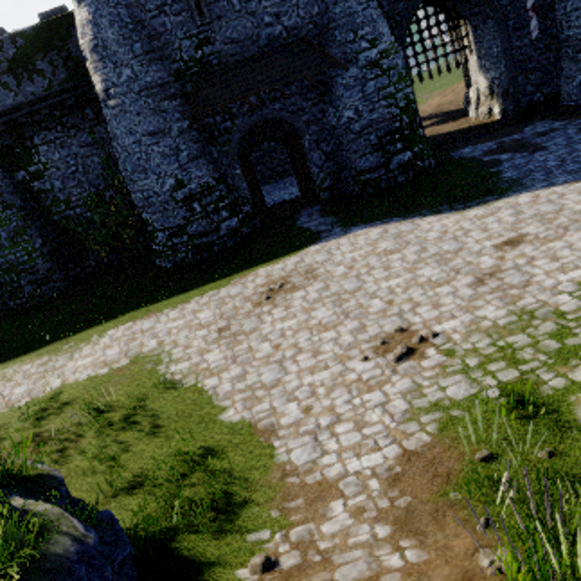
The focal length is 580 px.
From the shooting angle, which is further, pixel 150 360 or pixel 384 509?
pixel 150 360

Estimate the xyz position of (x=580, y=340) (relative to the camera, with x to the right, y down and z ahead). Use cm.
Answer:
(478, 82, 997)

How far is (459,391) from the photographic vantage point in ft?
31.9

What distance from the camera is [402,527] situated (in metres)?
7.42

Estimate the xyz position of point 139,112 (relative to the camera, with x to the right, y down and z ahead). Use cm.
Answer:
(-557, -654, 2055)

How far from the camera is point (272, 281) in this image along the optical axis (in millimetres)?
16875

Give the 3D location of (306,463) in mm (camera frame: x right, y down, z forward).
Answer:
(228, 2725, 9252)

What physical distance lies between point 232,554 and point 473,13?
28093mm

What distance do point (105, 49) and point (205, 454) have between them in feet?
51.8

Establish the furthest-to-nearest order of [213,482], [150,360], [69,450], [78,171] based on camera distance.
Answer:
[78,171]
[150,360]
[69,450]
[213,482]

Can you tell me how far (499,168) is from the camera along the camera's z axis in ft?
68.9

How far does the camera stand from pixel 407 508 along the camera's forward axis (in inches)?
306

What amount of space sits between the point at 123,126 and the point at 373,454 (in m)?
16.4

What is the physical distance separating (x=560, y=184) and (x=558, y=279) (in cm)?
601

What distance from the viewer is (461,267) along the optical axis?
45.4 ft

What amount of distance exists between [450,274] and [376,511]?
7.17 meters

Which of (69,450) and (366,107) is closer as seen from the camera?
(69,450)

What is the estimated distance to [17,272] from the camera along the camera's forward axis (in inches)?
916

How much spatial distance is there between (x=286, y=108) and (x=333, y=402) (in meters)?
15.1

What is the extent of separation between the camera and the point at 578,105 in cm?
2561

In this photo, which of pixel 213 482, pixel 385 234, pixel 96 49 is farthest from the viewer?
pixel 96 49

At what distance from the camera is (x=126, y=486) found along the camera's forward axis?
10112 mm

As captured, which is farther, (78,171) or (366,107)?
(78,171)
